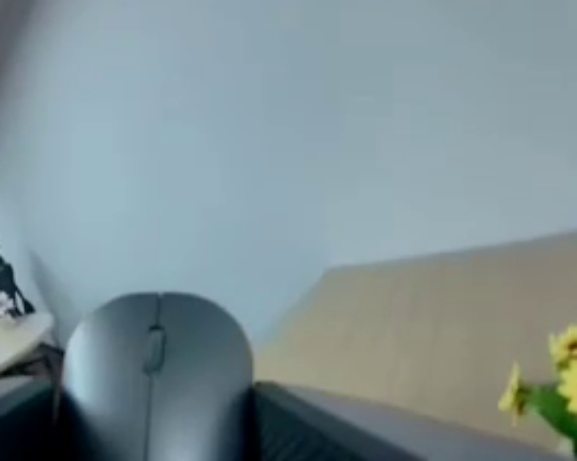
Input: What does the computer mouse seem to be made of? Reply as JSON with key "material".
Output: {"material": "plastic"}
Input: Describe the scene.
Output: A grey computer mouse with a scroll wheel is at the bottom of the view, between dark gripper parts. Behind it are a plain pale blue-grey wall and a tan surface. Yellow flowers with green leaves show at the right edge, and part of a light-coloured table is at the left.
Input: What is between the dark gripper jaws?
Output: A grey computer mouse
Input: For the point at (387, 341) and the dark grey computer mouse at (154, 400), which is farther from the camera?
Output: The point at (387, 341)
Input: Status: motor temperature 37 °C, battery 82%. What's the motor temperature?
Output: The motor temperature is 37 °C.
